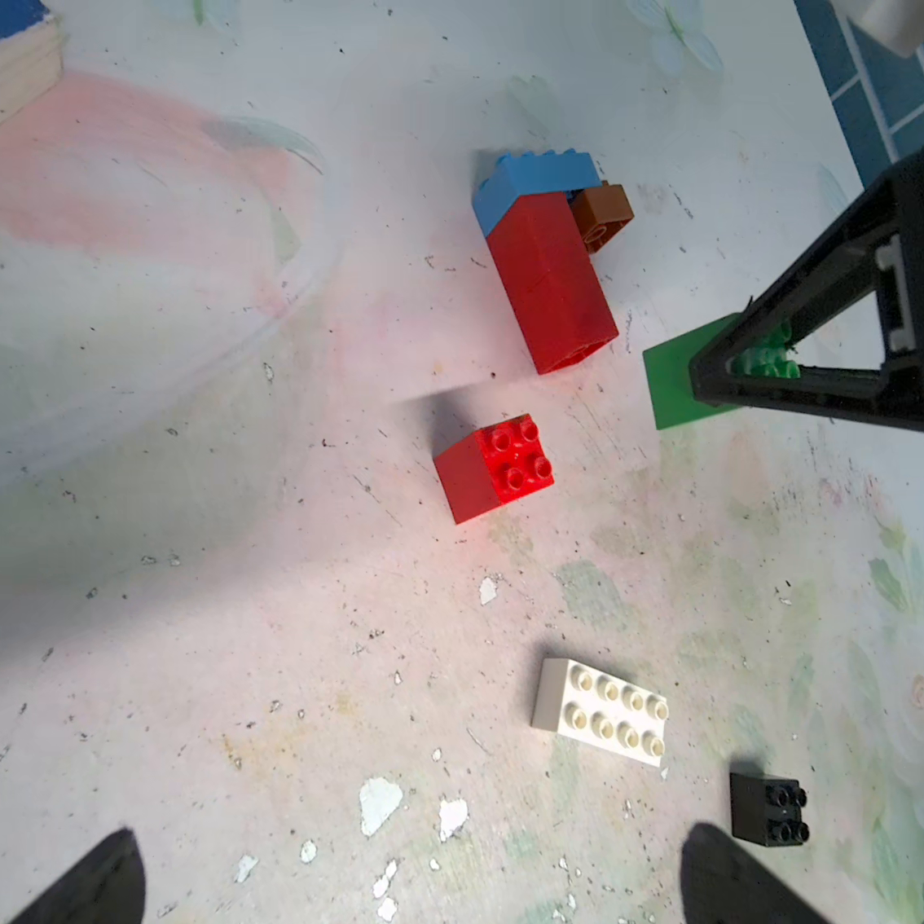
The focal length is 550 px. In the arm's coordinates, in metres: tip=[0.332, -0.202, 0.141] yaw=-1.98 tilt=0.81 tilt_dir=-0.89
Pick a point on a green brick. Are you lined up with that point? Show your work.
Green brick: pixel (673, 387)
Going straight down, the gripper lands at: (264, 740)
Error right in the picture ≈ 0.139 m
Error up in the picture ≈ 0.128 m
Picture right, in the arm's axes = (cos(yaw), sin(yaw)) = (cos(-1.98), sin(-1.98)) = (-0.398, -0.917)
Picture up, in the arm's axes = (-sin(yaw), cos(yaw)) = (0.917, -0.398)
Move = error right × picture right + error up × picture up = 0.139 × (-0.398, -0.917) + 0.128 × (0.917, -0.398) = (0.062, -0.178) m
New position = tip + move = (0.332, -0.202) + (0.062, -0.178) = (0.394, -0.380) m
Length of the move = √(0.062² + (-0.178)²) = 0.188 m
Lined up (within 0.02 m)? 0.188 ≥ 0.02, so no
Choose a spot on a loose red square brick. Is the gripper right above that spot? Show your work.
Loose red square brick: pixel (499, 465)
Going straight down, the gripper lands at: (264, 740)
Error right in the picture ≈ 0.082 m
Error up in the picture ≈ 0.101 m
Picture right, in the arm's axes = (cos(yaw), sin(yaw)) = (cos(-1.98), sin(-1.98)) = (-0.398, -0.917)
Picture up, in the arm's axes = (-sin(yaw), cos(yaw)) = (0.917, -0.398)
Move = error right × picture right + error up × picture up = 0.082 × (-0.398, -0.917) + 0.101 × (0.917, -0.398) = (0.060, -0.115) m
New position = tip + move = (0.332, -0.202) + (0.060, -0.115) = (0.392, -0.317) m
Length of the move = √(0.060² + (-0.115)²) = 0.130 m
Lined up (within 0.02 m)? 0.130 ≥ 0.02, so no
